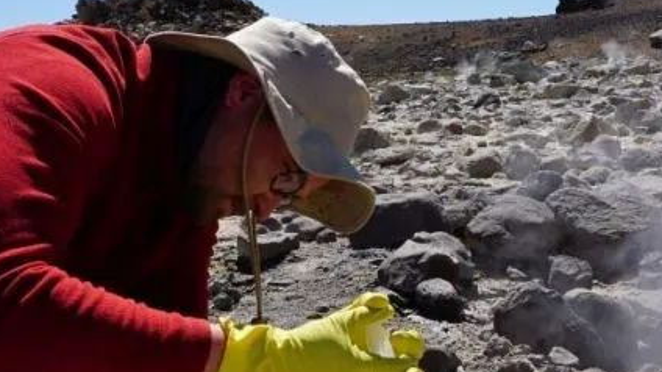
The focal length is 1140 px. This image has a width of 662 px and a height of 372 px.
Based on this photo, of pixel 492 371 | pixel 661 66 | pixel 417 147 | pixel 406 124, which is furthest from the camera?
pixel 661 66

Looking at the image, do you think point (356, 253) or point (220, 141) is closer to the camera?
point (220, 141)

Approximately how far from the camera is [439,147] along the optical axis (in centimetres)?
702

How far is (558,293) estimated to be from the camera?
3.71m

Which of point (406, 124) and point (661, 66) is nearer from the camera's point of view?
point (406, 124)

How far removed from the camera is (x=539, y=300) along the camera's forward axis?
11.3 ft

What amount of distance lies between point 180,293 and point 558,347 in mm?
1495

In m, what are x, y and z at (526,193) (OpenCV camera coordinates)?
(0.83, 0.03, 4.76)

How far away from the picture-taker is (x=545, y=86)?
10.5m

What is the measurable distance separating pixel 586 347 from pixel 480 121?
4.94 m

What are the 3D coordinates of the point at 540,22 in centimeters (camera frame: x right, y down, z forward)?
(392, -303, 2120)

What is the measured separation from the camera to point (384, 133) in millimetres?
7531

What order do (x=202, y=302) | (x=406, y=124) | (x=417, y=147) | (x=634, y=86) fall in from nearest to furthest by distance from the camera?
(x=202, y=302) < (x=417, y=147) < (x=406, y=124) < (x=634, y=86)

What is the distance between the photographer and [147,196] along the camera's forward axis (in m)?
2.03

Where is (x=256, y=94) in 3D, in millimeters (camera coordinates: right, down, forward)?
(-126, -155, 1969)

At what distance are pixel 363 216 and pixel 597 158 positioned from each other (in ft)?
12.8

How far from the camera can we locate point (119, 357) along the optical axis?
5.18 feet

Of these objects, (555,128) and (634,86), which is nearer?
(555,128)

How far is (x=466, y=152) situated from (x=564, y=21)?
1484cm

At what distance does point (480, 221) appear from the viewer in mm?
4308

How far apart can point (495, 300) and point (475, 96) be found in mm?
6374

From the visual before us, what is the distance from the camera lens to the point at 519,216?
14.0ft

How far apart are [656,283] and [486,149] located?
106 inches
